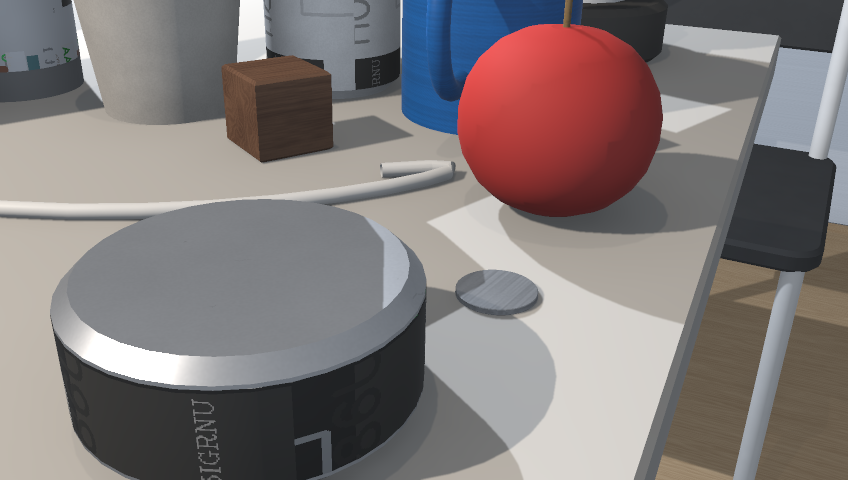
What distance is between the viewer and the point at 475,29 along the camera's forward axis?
369 mm

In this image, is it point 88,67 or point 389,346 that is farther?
point 88,67

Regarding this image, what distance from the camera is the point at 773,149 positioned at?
140.7cm

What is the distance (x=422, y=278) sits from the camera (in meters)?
0.200

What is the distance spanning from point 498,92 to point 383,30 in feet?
0.552

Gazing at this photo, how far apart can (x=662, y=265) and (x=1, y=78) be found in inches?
12.99

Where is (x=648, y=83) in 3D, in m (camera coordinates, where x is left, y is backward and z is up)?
(-0.075, -0.284, 0.052)

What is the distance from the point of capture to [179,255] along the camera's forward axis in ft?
0.660

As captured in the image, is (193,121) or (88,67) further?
(88,67)

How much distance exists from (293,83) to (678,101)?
213 mm

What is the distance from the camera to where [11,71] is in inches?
16.45

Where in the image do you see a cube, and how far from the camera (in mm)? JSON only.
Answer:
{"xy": [278, 107], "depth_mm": 348}

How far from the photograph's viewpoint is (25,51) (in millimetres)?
417

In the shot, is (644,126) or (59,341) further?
(644,126)

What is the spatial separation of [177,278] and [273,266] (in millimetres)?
21

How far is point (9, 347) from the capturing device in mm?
227

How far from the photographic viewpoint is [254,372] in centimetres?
16.3

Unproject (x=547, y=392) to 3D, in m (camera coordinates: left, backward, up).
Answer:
(-0.031, -0.214, -0.038)
